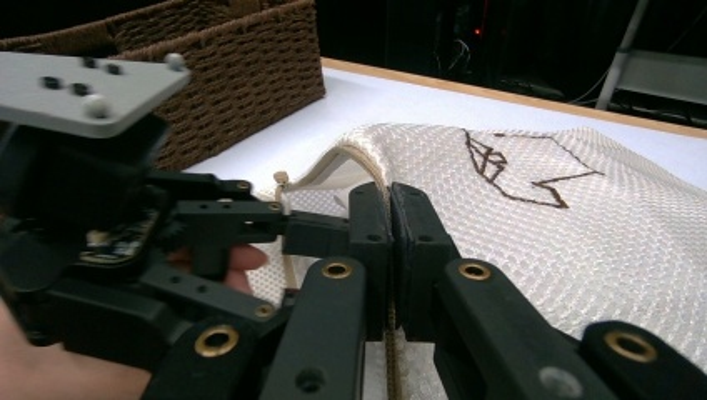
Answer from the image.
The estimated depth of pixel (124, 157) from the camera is 11.6 cm.
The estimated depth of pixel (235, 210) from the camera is 16.9 cm.
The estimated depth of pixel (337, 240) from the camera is 18.0 cm.
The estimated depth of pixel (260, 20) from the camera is 38.8 cm.
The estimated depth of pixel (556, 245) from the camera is 23.4 cm.
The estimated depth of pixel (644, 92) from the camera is 130.7 cm.
